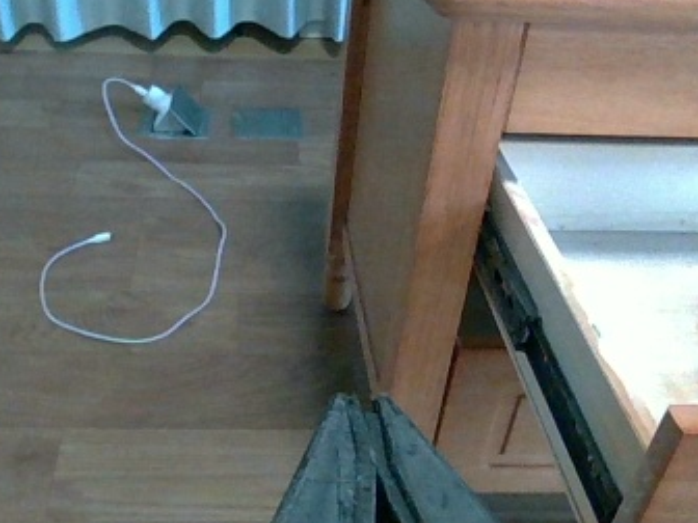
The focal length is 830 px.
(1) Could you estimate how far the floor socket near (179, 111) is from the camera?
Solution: The depth is 1436 millimetres.
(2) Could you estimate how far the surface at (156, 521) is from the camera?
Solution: The depth is 740 millimetres.
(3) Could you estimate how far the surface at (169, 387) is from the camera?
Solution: The depth is 886 millimetres.
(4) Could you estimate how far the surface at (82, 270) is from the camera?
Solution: The depth is 1049 millimetres.
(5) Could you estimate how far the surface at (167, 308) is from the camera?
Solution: The depth is 999 millimetres.
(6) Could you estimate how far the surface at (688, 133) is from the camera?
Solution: The depth is 478 millimetres.
